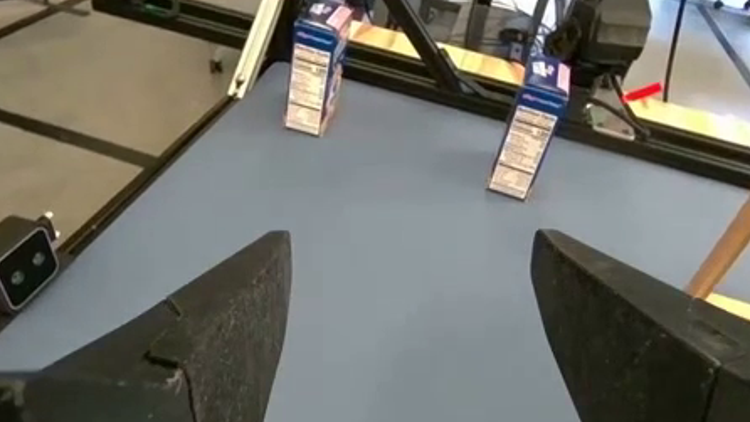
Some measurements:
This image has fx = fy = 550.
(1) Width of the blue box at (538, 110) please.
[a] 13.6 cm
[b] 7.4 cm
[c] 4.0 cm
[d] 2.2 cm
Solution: c
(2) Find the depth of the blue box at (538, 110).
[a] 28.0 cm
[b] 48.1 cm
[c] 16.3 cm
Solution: b
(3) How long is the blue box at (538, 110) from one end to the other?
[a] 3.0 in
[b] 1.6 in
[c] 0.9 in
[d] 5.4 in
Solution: d
